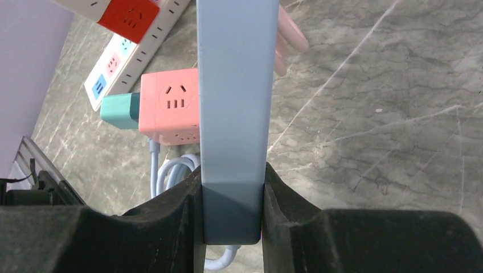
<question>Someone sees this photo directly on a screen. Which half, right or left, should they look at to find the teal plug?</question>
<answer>left</answer>
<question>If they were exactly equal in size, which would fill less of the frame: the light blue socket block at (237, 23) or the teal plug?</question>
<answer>the teal plug</answer>
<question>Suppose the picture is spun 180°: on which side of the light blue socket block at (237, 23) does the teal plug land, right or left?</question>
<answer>right</answer>
